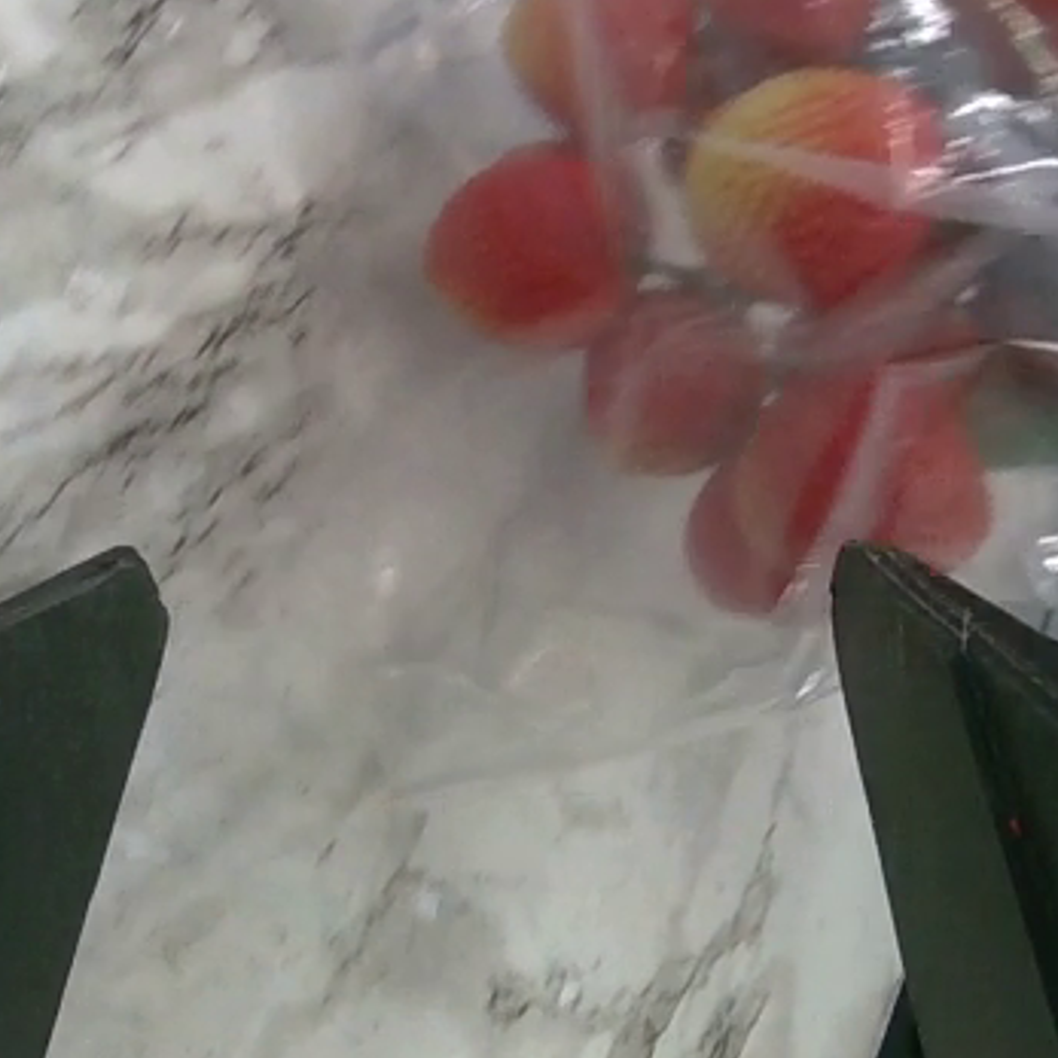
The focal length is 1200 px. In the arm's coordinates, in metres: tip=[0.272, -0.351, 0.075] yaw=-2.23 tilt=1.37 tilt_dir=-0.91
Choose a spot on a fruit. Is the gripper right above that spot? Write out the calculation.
Fruit: pixel (800, 175)
Going straight down, the gripper lands at: (173, 638)
Error right in the image ≈ 0.036 m
Error up in the image ≈ 0.063 m
Image right, in the arm's axes = (cos(yaw), sin(yaw)) = (cos(-2.23), sin(-2.23)) = (-0.612, -0.790)
Image up, in the arm's axes = (-sin(yaw), cos(yaw)) = (0.790, -0.612)
Move = error right · image right + error up · image up = 0.036 · (-0.612, -0.790) + 0.063 · (0.790, -0.612) = (0.028, -0.067) m
Goal = tip + move = (0.272, -0.351) + (0.028, -0.067) = (0.300, -0.418) m
Distance to move = √(0.028² + (-0.067)²) = 0.073 m
Lined up (within 0.02 m)? 0.073 ≥ 0.02, so no
